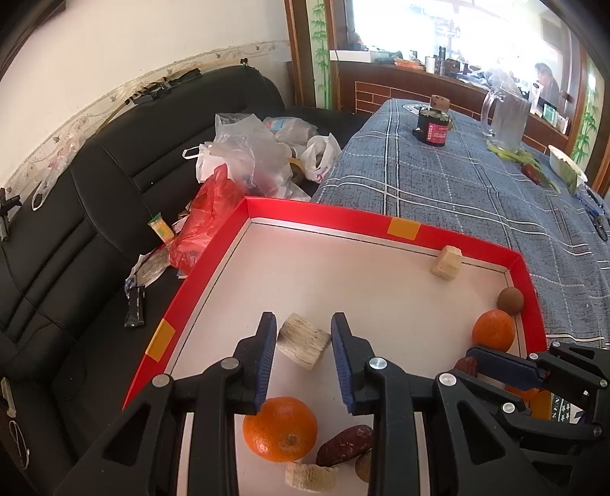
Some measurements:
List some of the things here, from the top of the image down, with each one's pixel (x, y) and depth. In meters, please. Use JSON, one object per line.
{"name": "white plastic bag", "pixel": [289, 130], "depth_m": 0.793}
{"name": "white plastic bag", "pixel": [321, 153], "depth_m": 0.796}
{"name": "white plastic bag", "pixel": [206, 163], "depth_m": 0.641}
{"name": "white plastic bag", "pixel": [259, 165], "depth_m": 0.586}
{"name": "red plastic bag", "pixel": [219, 195], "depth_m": 0.536}
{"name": "red-rimmed white tray", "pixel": [315, 262], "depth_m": 0.179}
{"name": "orange fruit", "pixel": [284, 429], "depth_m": 0.079}
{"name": "dried red date", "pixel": [353, 442], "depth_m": 0.086}

